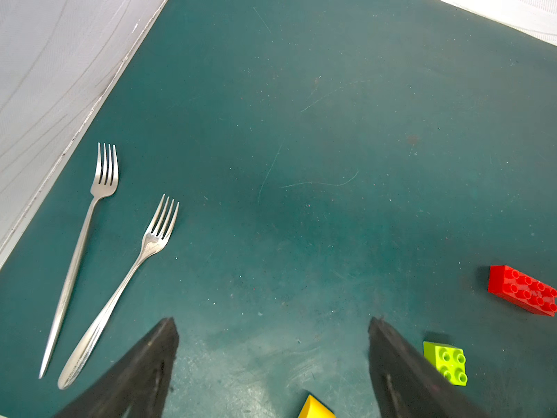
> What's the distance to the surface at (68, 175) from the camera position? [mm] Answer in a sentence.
I'd estimate 272 millimetres.
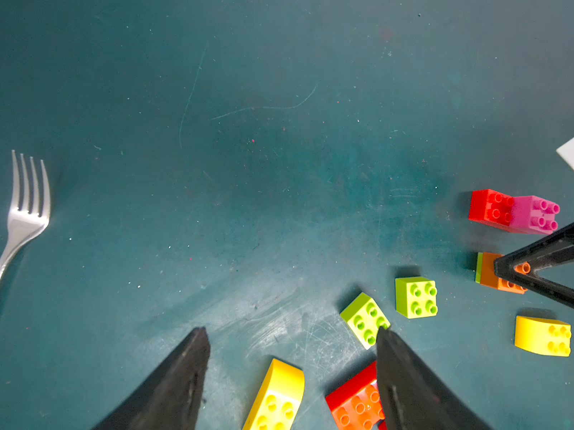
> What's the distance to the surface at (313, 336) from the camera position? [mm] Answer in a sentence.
I'd estimate 228 millimetres.
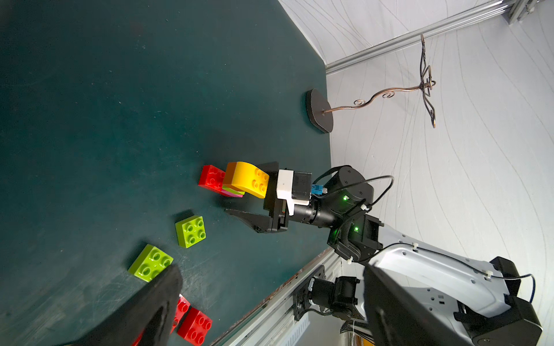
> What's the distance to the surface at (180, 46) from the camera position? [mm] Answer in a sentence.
I'd estimate 289 millimetres.
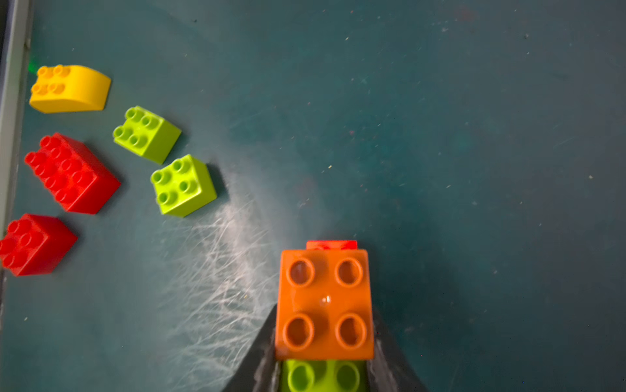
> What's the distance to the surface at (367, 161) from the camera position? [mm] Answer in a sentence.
I'd estimate 171 millimetres.
